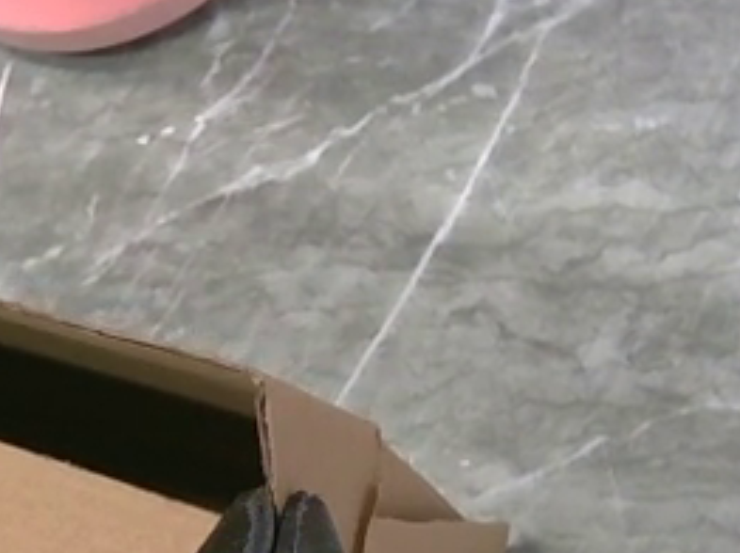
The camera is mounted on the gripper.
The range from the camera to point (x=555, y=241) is 389 millimetres.
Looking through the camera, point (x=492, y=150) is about 405 millimetres away.
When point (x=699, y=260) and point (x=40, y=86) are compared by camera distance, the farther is point (x=40, y=86).
